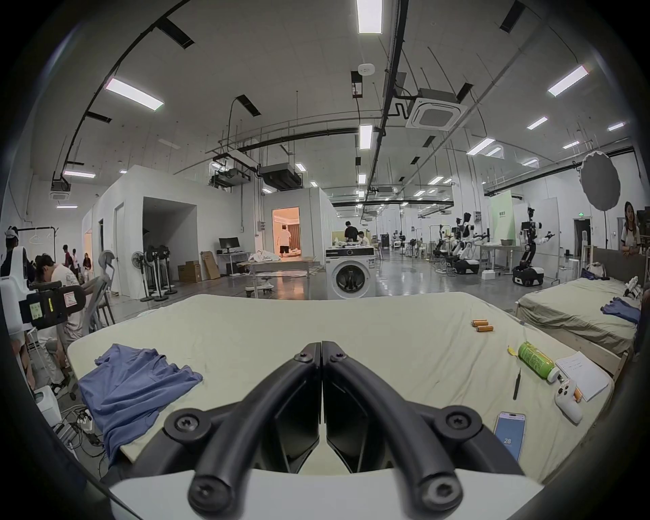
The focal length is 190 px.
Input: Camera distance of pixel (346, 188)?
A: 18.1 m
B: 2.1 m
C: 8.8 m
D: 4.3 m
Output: C
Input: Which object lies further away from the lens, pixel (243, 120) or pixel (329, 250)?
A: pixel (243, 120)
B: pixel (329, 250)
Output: A
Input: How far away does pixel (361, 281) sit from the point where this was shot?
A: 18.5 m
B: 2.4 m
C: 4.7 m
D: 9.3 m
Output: B
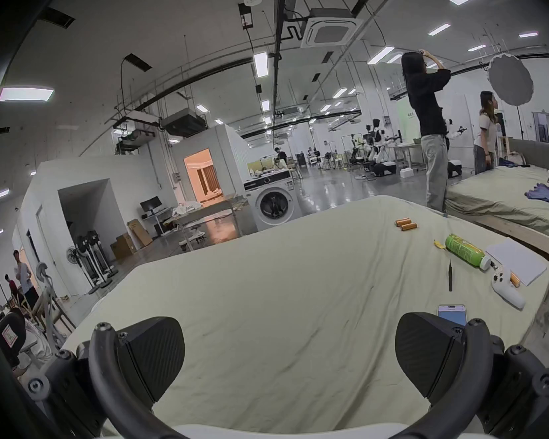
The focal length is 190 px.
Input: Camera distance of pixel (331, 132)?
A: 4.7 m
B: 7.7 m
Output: B
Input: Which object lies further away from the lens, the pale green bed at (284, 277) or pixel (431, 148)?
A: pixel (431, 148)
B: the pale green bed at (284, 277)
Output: A
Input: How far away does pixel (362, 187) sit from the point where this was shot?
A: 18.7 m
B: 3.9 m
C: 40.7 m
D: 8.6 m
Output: B
